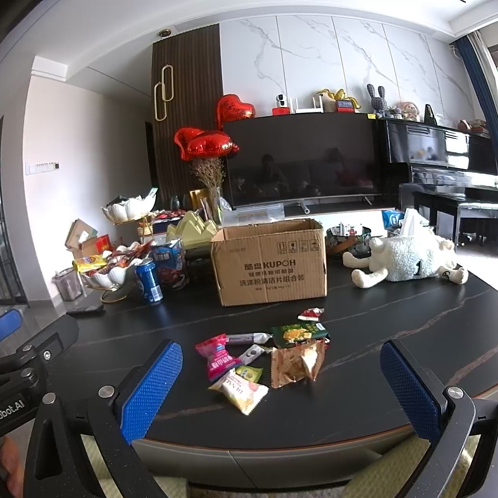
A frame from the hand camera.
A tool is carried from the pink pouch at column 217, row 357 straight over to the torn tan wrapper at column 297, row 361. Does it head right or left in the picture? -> Right.
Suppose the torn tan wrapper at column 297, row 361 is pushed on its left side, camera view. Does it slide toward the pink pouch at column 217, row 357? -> No.
